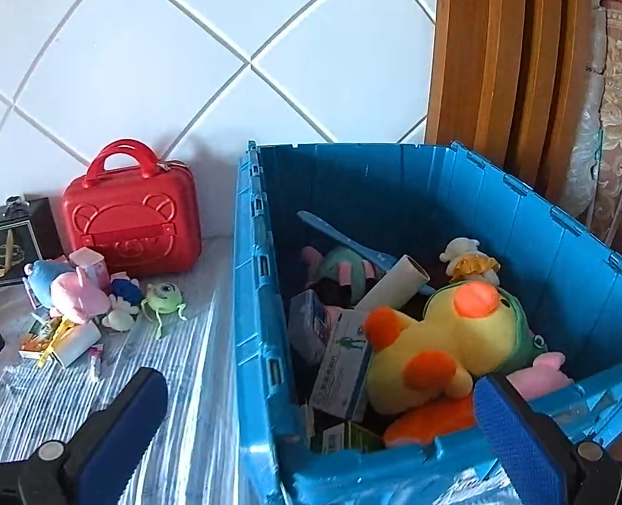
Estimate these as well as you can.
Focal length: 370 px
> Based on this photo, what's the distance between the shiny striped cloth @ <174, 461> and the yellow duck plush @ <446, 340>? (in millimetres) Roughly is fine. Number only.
382
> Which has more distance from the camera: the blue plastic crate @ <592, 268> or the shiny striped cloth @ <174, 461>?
shiny striped cloth
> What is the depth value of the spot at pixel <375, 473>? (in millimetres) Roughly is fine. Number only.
159
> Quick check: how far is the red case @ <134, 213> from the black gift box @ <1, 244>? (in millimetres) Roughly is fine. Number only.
400
